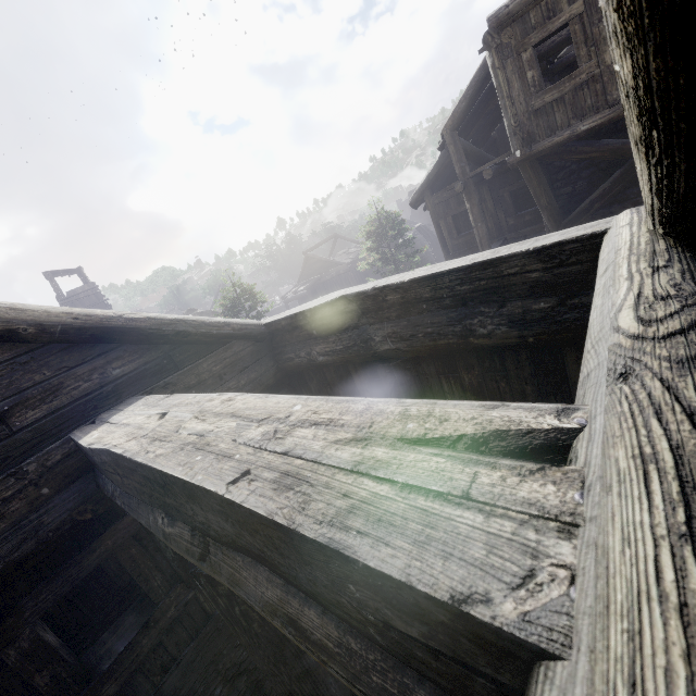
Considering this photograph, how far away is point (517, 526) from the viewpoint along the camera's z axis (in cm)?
69

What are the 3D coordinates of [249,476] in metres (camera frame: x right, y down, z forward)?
(-0.35, 0.46, 1.25)

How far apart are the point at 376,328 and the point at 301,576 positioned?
278 centimetres

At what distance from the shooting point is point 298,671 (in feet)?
8.11

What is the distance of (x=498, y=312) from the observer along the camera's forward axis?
2.85m

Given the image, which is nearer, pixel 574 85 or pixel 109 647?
pixel 109 647

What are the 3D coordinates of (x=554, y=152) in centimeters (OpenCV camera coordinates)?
(514, -487, 869)

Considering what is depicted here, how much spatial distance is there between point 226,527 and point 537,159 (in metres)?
10.8

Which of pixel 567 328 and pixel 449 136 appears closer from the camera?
pixel 567 328

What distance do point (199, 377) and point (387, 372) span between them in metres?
2.25

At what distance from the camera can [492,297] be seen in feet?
9.39

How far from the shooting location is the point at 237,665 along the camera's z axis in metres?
4.57

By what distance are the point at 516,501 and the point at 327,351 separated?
356cm

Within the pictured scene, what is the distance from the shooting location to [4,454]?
119 inches

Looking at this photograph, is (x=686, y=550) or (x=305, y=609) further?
(x=305, y=609)

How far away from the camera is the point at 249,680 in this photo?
469cm

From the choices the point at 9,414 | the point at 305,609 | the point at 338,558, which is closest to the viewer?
the point at 338,558

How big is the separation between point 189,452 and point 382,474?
1057mm

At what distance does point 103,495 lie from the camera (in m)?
3.36

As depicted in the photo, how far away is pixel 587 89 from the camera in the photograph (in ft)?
24.9

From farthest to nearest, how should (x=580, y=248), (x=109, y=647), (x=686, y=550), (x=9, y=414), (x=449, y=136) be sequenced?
(x=449, y=136) → (x=109, y=647) → (x=9, y=414) → (x=580, y=248) → (x=686, y=550)

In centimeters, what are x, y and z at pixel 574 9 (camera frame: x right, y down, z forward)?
(465, -694, 713)

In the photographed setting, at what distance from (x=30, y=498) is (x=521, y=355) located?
4460 millimetres
